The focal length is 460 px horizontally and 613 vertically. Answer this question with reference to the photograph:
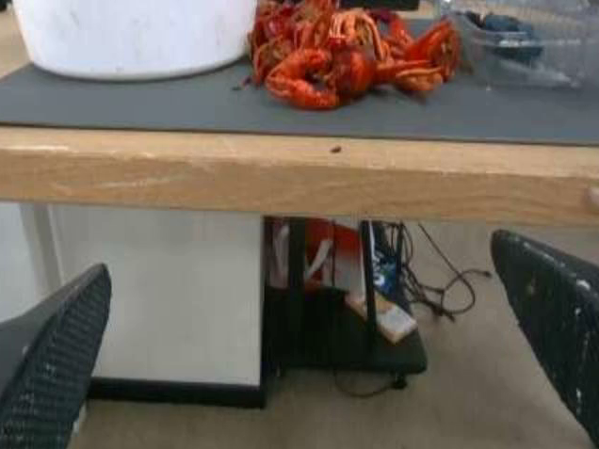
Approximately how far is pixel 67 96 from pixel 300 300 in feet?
3.386

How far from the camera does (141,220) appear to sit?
981 millimetres

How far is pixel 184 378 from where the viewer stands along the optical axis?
3.687 ft

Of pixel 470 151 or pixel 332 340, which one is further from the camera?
pixel 332 340

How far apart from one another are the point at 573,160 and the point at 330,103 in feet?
0.423

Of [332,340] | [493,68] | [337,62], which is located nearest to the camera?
[337,62]

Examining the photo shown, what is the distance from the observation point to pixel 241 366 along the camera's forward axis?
1112 mm

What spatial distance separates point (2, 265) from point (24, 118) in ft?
2.993

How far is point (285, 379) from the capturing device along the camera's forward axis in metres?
1.232

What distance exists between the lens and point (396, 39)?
382 millimetres

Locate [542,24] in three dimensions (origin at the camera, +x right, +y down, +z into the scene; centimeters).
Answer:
(16.9, -10.5, 33.5)

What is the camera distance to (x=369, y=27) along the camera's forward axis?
0.352 metres

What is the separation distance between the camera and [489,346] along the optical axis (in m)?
1.387

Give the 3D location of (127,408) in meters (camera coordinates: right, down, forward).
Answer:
(-0.432, 0.348, 1.116)

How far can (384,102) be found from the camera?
0.978 ft

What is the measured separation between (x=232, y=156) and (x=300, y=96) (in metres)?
0.069

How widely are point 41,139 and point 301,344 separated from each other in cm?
104.7

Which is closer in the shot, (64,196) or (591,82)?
(64,196)

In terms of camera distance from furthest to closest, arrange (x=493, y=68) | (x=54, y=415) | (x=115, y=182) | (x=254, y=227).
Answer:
(x=254, y=227) > (x=493, y=68) > (x=115, y=182) > (x=54, y=415)

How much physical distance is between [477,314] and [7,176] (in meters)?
1.471

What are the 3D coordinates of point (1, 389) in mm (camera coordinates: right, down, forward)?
(-52, 22, 75)

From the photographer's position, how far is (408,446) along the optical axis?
43.57 inches

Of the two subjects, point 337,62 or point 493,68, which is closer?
point 337,62
